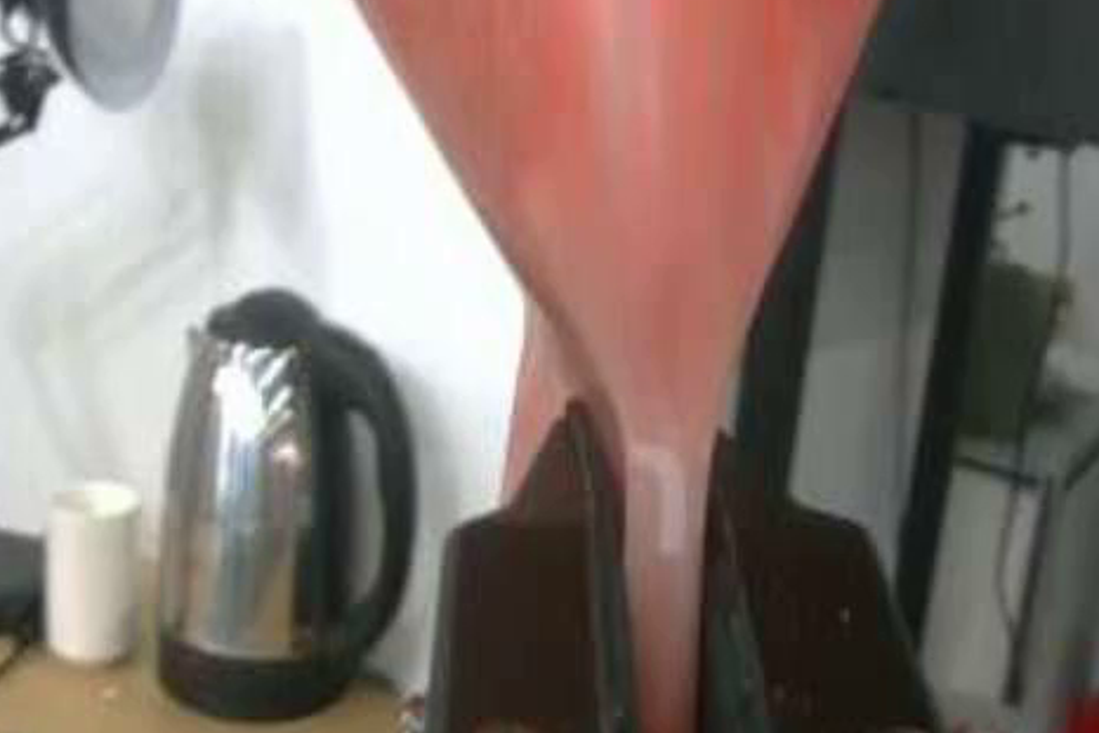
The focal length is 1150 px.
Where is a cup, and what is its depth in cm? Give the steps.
Location: (93, 517)
Edge pixels: (45, 572), (135, 572)
Apparent span = 135 - 45 = 90 px
Real span ≈ 6.7 cm
Depth = focal length · real span / apparent span = 1150 · 6.7 / 90 = 85.6 cm
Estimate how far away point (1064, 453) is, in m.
1.826
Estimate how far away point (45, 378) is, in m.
1.207
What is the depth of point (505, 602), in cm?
10.6
